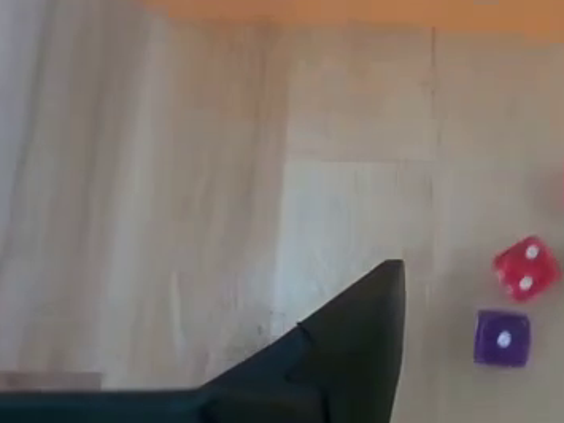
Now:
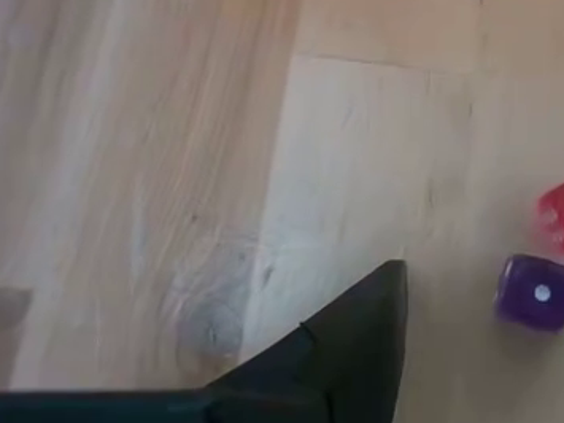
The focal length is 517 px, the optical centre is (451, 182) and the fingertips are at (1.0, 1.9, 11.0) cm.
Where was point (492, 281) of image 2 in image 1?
[465, 333]
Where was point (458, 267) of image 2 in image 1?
[435, 323]
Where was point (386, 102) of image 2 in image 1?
[364, 190]
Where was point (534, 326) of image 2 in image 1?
[503, 365]
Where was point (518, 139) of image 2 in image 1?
[472, 210]
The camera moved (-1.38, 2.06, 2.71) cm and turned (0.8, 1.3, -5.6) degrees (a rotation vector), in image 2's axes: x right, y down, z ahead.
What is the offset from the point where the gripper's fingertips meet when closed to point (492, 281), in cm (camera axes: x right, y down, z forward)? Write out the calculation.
Same point in image 1: (465, 333)
Lens distortion: small
Corrected for the turn = (465, 333) rotated by (-0.8, -1.3, 5.6) degrees = (438, 341)
Parallax in y = 341 - 281 = 60 px
Pixels from centre = 341 - 182 = 159 px
Depth = (focal length * move down - pixels from centre * move ahead) / parallax = (517 * 2.06 - 159 * 2.71) / 60 = (1065.02 - 430.89) / 60 = 634.13 / 60 = 10.6 cm
Right of the camera = (x - centre x) * depth / focal length = (492 - 451) * 10.6 / 517 = 0.8 cm
Down from the camera = (y - centre y) * depth / focal length = (281 - 182) * 10.6 / 517 = 2.0 cm
Offset = (right, down, depth) - fingertips = (0.8, 2.0, 10.6) - (1.0, 1.9, 11.0) = (-0.2, 0.1, -0.4) cm
Between the fingers? yes
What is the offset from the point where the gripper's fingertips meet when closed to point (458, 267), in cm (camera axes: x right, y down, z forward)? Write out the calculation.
Same point in image 1: (435, 323)
Lens distortion: small
Corrected for the turn = (435, 323) rotated by (-0.8, -1.3, 5.6) degrees = (409, 328)
Parallax in y = 328 - 267 = 61 px
Pixels from centre = 328 - 182 = 146 px
Depth = (focal length * move down - pixels from centre * move ahead) / parallax = (517 * 2.06 - 146 * 2.71) / 61 = (1065.02 - 395.66) / 61 = 669.36 / 61 = 11.0 cm
Right of the camera = (x - centre x) * depth / focal length = (458 - 451) * 11.0 / 517 = 0.1 cm
Down from the camera = (y - centre y) * depth / focal length = (267 - 182) * 11.0 / 517 = 1.8 cm
Offset = (right, down, depth) - fingertips = (0.1, 1.8, 11.0) - (1.0, 1.9, 11.0) = (-0.9, -0.1, 0.0) cm
Between the fingers? yes
